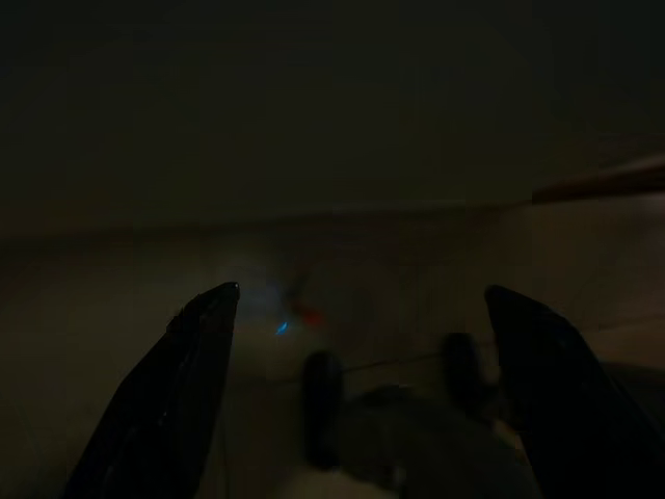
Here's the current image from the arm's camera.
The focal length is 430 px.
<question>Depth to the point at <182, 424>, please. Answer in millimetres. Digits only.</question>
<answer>74</answer>
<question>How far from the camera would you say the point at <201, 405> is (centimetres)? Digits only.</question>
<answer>8</answer>
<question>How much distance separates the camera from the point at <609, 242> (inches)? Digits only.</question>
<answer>37</answer>
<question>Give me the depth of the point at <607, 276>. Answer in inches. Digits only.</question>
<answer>37</answer>
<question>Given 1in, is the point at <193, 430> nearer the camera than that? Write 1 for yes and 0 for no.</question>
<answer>0</answer>
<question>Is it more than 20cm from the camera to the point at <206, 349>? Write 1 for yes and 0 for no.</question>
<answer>0</answer>
